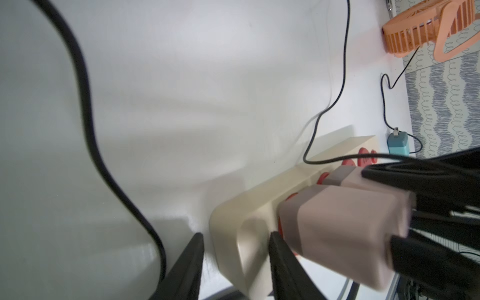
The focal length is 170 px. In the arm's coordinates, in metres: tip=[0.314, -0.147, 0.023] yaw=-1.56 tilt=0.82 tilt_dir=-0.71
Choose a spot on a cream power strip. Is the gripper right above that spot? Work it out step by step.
Cream power strip: pixel (244, 219)
Spot straight below the gripper: (237, 241)
Gap right in the picture ≈ -0.005 m (measured parallel to the ground, though from here the point appears right of the landing spot)
Gap up in the picture ≈ 0.015 m
Picture right, in the arm's axes = (cos(yaw), sin(yaw)) = (cos(-1.56), sin(-1.56)) = (0.011, -1.000)
Picture up, in the arm's axes = (-sin(yaw), cos(yaw)) = (1.000, 0.011)
Move = gap right * picture right + gap up * picture up = -0.005 * (0.011, -1.000) + 0.015 * (1.000, 0.011) = (0.015, 0.005) m
Goal = tip + move = (0.314, -0.147) + (0.015, 0.005) = (0.329, -0.142) m
Distance to move = sqrt(0.015^2 + 0.005^2) = 0.016 m
Lined up (within 0.02 m)? 0.016 < 0.02, so yes
